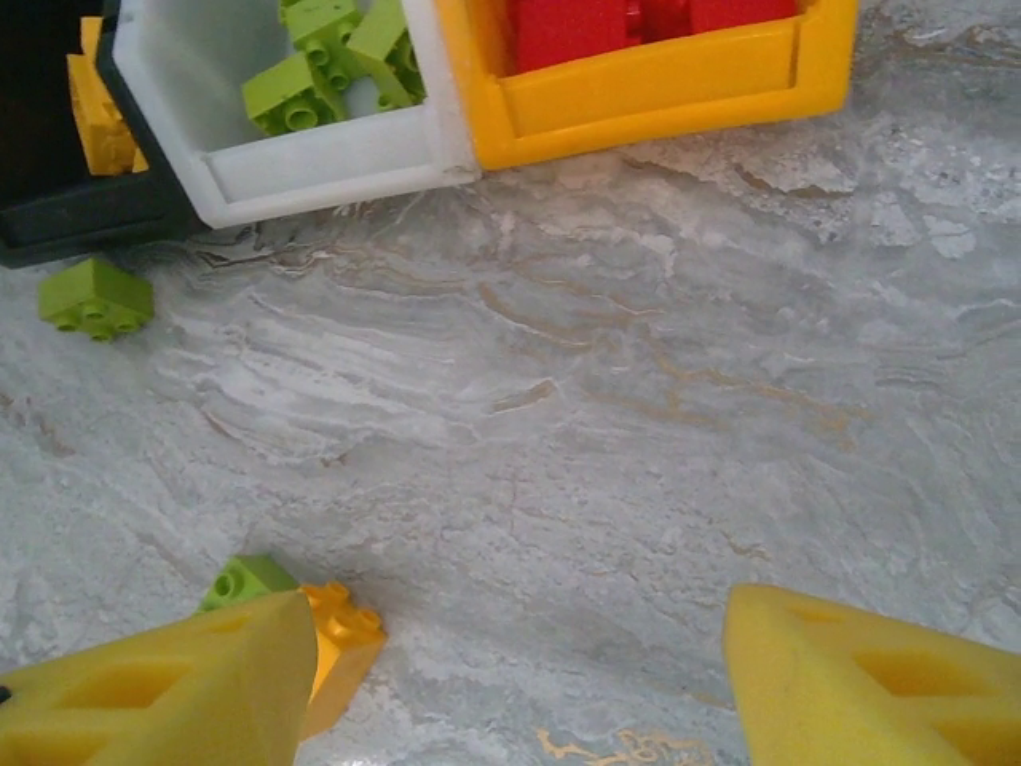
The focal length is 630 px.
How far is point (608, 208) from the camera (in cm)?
23.6
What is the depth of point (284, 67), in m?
0.256
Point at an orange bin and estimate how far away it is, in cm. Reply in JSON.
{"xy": [774, 71], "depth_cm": 18.8}
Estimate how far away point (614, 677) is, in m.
0.199
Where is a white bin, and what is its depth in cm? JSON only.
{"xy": [185, 55], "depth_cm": 24.1}
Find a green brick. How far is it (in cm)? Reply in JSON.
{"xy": [98, 299], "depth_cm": 26.7}
